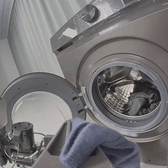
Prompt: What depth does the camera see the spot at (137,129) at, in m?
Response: Estimated at 0.344 m.

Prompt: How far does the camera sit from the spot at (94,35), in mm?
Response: 279 mm or so.

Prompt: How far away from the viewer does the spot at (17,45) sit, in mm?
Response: Somewhere near 2579 mm.

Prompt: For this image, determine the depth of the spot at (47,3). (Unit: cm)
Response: Looks like 89.4 cm.

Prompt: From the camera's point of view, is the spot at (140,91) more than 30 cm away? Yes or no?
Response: Yes.

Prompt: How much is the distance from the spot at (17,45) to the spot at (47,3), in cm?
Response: 260.2 cm

